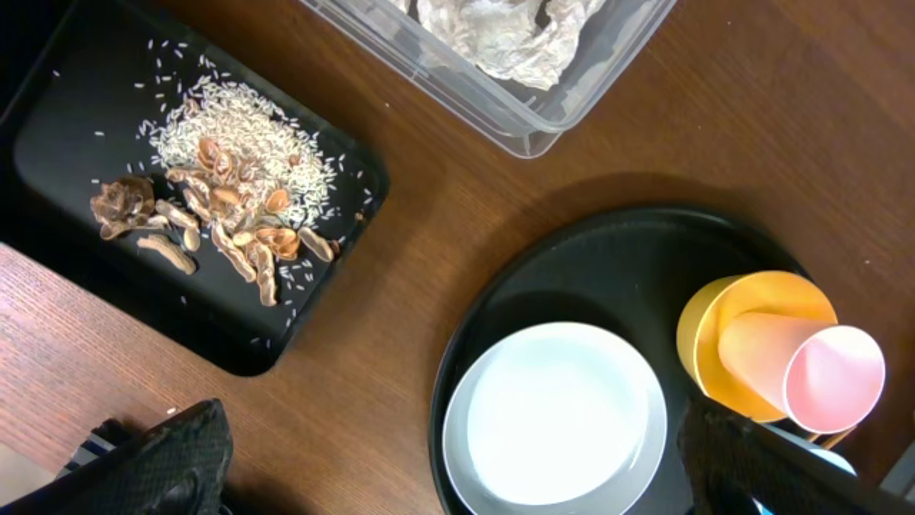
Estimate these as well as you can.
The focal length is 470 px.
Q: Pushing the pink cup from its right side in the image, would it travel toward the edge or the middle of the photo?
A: the middle
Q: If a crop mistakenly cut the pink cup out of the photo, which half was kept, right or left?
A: left
